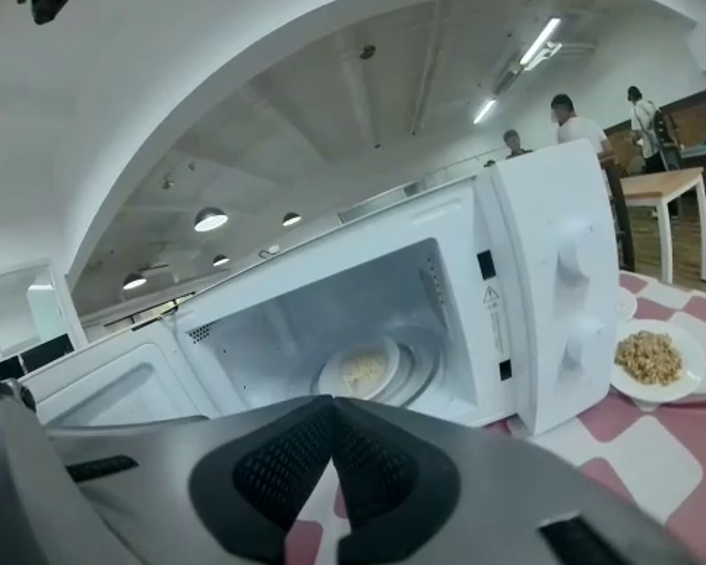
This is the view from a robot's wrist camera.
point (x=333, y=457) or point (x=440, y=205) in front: point (x=333, y=457)
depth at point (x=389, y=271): 418 millimetres
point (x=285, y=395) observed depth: 326 millimetres
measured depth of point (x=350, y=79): 1974 millimetres
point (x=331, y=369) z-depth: 332 millimetres
